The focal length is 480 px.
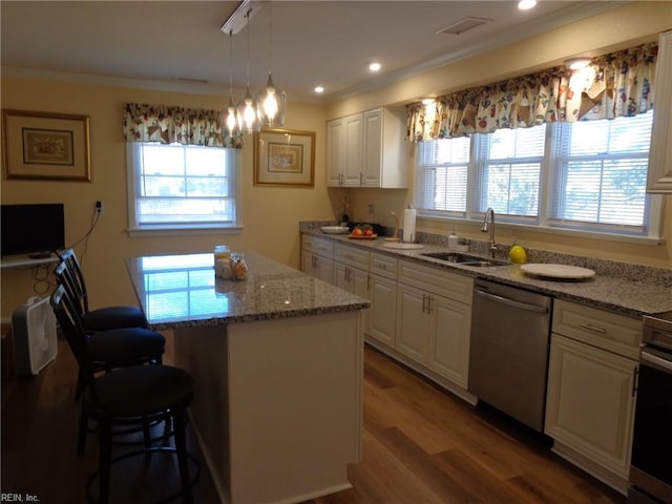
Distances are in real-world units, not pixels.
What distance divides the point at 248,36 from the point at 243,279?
1738mm

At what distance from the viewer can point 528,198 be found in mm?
3520

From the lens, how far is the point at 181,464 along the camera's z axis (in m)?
1.99

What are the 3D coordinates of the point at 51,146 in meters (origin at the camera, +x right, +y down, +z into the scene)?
(-2.63, -0.98, 4.45)

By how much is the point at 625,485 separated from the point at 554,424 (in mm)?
392

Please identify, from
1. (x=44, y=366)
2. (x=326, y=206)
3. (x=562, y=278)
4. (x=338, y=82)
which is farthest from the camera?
(x=326, y=206)

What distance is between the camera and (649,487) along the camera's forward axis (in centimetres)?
202

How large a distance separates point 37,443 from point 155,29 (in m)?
2.59

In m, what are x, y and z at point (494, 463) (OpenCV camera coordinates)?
(0.81, 1.09, 2.47)

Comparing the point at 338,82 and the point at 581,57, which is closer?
the point at 581,57

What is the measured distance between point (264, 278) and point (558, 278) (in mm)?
1641

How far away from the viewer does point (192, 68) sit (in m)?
4.24

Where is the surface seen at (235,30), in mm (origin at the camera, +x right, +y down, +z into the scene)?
(-635, -1400, 3049)

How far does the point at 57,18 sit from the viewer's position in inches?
117

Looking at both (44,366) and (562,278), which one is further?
(44,366)

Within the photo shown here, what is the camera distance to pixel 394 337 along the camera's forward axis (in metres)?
3.88

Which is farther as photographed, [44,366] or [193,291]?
[44,366]

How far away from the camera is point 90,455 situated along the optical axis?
2484mm

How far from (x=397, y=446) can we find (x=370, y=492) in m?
0.44

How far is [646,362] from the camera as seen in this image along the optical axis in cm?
202

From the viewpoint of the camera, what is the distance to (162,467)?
2398 mm

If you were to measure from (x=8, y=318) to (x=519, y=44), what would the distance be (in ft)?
15.3

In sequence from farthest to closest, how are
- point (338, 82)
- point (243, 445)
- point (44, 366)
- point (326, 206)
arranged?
point (326, 206) > point (338, 82) > point (44, 366) > point (243, 445)
